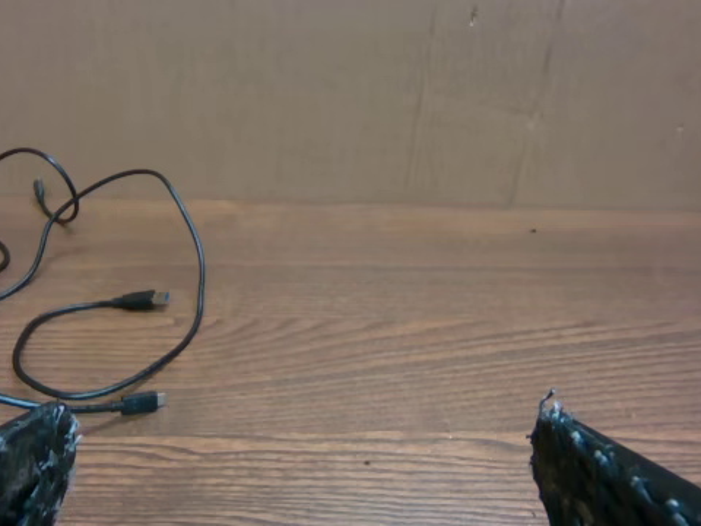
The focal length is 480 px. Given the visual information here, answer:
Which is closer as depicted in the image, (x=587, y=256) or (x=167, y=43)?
(x=167, y=43)

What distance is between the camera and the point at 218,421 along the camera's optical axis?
0.30 meters

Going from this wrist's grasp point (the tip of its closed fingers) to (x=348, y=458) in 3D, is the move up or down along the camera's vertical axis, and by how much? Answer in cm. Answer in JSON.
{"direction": "down", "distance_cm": 8.5}

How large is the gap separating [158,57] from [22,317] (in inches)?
12.68

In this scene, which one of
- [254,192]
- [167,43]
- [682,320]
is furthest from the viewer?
[254,192]

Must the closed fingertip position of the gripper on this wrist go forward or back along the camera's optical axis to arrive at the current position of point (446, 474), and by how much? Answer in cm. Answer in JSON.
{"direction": "forward", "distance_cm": 19.1}

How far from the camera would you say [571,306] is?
17.95 inches

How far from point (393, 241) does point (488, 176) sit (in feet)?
0.61

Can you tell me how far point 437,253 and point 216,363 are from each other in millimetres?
277

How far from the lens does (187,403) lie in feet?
1.02

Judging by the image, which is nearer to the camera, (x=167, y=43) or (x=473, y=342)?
(x=473, y=342)

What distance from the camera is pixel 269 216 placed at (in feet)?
1.88

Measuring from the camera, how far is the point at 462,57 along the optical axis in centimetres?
56.4

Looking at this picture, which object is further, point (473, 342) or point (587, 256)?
point (587, 256)

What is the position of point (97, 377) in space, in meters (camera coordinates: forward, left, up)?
(0.322, 0.180, -0.082)

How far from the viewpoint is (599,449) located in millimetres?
80

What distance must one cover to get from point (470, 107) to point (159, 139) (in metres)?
0.38

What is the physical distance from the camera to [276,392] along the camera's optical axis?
0.33 metres

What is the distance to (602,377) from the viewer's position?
374 millimetres

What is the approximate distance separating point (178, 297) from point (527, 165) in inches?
18.52

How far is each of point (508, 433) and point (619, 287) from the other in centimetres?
25.9

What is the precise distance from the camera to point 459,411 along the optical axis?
1.082ft

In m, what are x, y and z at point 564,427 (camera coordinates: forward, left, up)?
(0.089, -0.039, -0.030)

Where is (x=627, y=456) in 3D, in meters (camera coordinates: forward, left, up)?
(0.076, -0.042, -0.030)

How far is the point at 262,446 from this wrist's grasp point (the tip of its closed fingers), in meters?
0.21

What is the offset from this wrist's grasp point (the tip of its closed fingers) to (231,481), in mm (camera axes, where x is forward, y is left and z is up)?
(171, 59, -91)

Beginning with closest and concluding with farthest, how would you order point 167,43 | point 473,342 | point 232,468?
point 232,468 → point 473,342 → point 167,43
